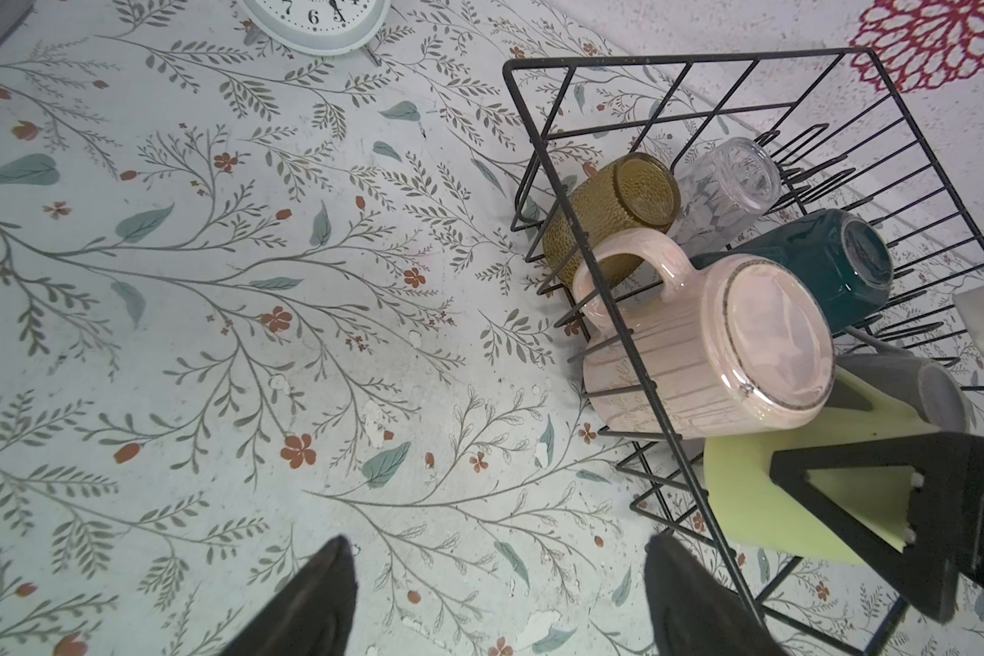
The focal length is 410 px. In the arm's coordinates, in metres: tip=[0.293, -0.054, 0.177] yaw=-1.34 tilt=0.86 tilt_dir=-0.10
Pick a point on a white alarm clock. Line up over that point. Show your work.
White alarm clock: at (319, 7)
Where the gripper would land: (413, 509)
Gap right in the picture: about -0.088 m
Gap up in the picture: about 0.288 m
Picture right, in the arm's axes = (cos(yaw), sin(yaw)) = (cos(-1.34), sin(-1.34)) = (0.229, -0.973)
Picture up, in the arm's axes = (-sin(yaw), cos(yaw)) = (0.973, 0.229)
Move = gap right * picture right + gap up * picture up = -0.088 * (0.229, -0.973) + 0.288 * (0.973, 0.229) = (0.260, 0.152) m
New position = tip + move = (0.293, -0.054) + (0.260, 0.152) = (0.553, 0.098) m
Length of the move = sqrt(0.260^2 + 0.152^2) = 0.301 m
Lined up before the move (within 0.02 m)? 0.301 >= 0.02, so no
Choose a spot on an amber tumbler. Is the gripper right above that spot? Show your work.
Amber tumbler: at (631, 197)
Where the gripper would land: (413, 509)
Gap right in the picture: about 0.098 m
Gap up in the picture: about 0.160 m
Picture right, in the arm's axes = (cos(yaw), sin(yaw)) = (cos(-1.34), sin(-1.34)) = (0.229, -0.973)
Picture up, in the arm's axes = (-sin(yaw), cos(yaw)) = (0.973, 0.229)
Move = gap right * picture right + gap up * picture up = 0.098 * (0.229, -0.973) + 0.160 * (0.973, 0.229) = (0.178, -0.059) m
New position = tip + move = (0.293, -0.054) + (0.178, -0.059) = (0.471, -0.113) m
Length of the move = sqrt(0.178^2 + (-0.059)^2) = 0.188 m
Lined up (within 0.02 m)? 0.188 >= 0.02, so no
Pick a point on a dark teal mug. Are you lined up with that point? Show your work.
Dark teal mug: at (829, 247)
Where the gripper would land: (413, 509)
Gap right in the picture: about 0.215 m
Gap up in the picture: about 0.135 m
Picture right, in the arm's axes = (cos(yaw), sin(yaw)) = (cos(-1.34), sin(-1.34)) = (0.229, -0.973)
Picture up, in the arm's axes = (-sin(yaw), cos(yaw)) = (0.973, 0.229)
Move = gap right * picture right + gap up * picture up = 0.215 * (0.229, -0.973) + 0.135 * (0.973, 0.229) = (0.181, -0.178) m
New position = tip + move = (0.293, -0.054) + (0.181, -0.178) = (0.474, -0.232) m
Length of the move = sqrt(0.181^2 + (-0.178)^2) = 0.254 m
Lined up (within 0.02 m)? 0.254 >= 0.02, so no
